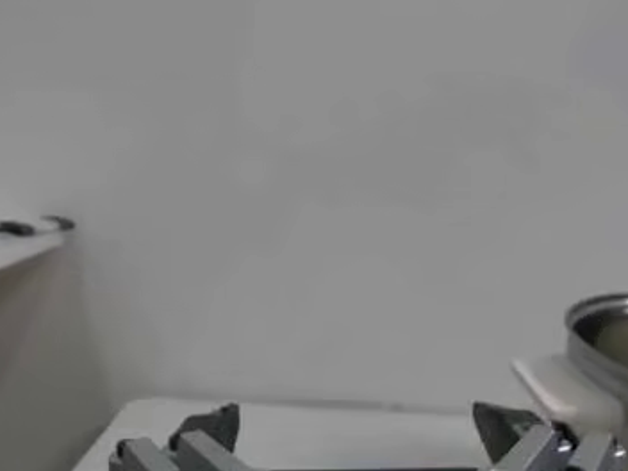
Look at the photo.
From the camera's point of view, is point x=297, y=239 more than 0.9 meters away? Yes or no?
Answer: No.
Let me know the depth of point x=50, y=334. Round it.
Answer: 0.75 meters.
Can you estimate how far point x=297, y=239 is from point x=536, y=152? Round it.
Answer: 0.30 meters.
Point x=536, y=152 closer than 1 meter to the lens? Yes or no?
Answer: Yes.
